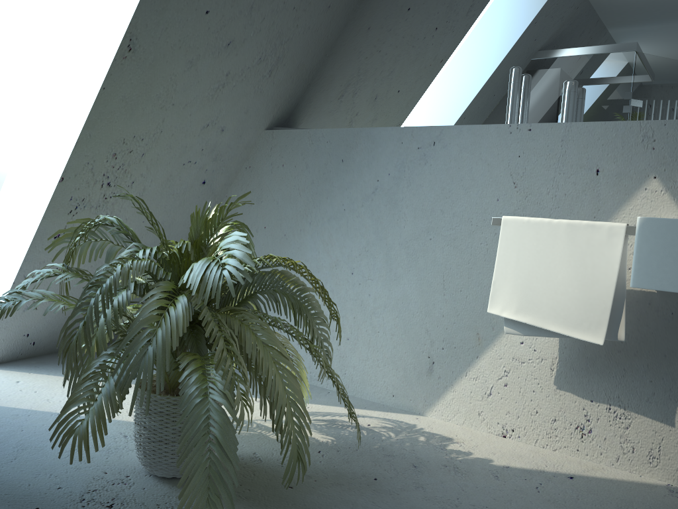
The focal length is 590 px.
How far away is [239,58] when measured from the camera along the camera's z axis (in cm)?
252

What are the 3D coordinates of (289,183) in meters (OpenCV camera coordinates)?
(-0.25, -0.35, 2.88)

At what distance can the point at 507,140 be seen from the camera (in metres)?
2.27

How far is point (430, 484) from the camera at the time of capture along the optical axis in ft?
6.18

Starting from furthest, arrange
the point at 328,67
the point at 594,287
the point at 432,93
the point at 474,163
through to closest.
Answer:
the point at 328,67 > the point at 432,93 > the point at 474,163 > the point at 594,287

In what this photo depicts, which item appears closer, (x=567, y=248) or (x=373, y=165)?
(x=567, y=248)

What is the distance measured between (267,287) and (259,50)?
3.91 feet

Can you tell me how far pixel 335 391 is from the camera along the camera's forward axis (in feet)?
9.08

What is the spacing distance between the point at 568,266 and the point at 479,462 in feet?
2.48

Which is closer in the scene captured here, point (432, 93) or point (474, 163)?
point (474, 163)

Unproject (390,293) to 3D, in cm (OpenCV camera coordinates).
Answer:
(23, 17, 259)

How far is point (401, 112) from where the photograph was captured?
266 centimetres

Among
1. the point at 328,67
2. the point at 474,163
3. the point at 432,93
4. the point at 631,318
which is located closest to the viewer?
the point at 631,318

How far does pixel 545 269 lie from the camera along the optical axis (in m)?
2.01

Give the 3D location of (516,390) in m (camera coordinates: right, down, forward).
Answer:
(0.69, 0.53, 2.29)

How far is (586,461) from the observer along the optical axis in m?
2.14

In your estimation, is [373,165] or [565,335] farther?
[373,165]

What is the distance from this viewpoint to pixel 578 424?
7.10ft

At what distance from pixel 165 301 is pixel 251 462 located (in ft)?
2.37

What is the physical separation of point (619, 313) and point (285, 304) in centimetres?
109

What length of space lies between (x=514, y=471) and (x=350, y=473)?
22.6 inches

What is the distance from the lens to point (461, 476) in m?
1.95

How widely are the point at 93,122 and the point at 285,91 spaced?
3.13 ft
